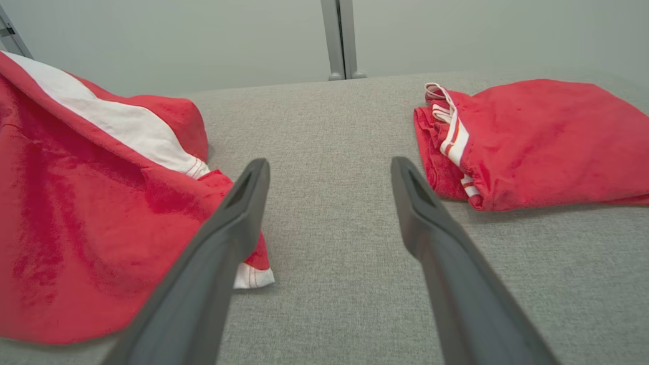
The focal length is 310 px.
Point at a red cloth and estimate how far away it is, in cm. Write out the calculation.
Location: (90, 194)
Edges: (33, 341), (100, 88)
Span in the image = √((100 − 33)² + (341 − 88)²) = 262 px
Real span ≈ 22.0 cm
Distance from the camera = focal length × real span / span in the image = 310 × 22.0 / 262 = 26.0 cm
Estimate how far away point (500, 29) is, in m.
0.735
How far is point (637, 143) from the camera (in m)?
0.243
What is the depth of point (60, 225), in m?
0.243
